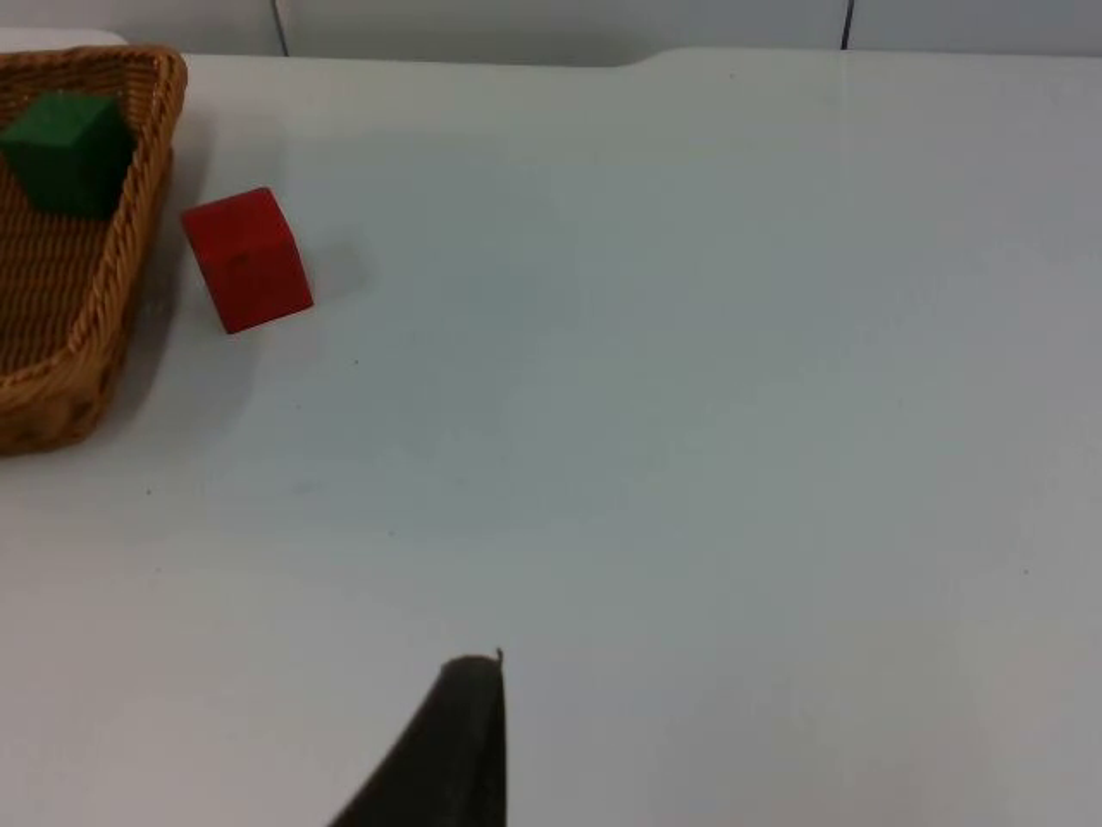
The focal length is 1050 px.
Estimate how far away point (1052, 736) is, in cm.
40.2
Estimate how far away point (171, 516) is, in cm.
48.9
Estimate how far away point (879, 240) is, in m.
0.591
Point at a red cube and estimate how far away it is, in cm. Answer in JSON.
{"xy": [250, 259], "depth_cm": 53.5}
